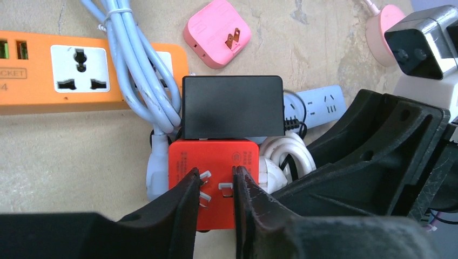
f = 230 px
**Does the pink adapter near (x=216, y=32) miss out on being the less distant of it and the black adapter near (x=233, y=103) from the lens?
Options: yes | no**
yes

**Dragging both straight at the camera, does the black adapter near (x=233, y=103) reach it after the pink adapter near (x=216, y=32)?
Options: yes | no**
no

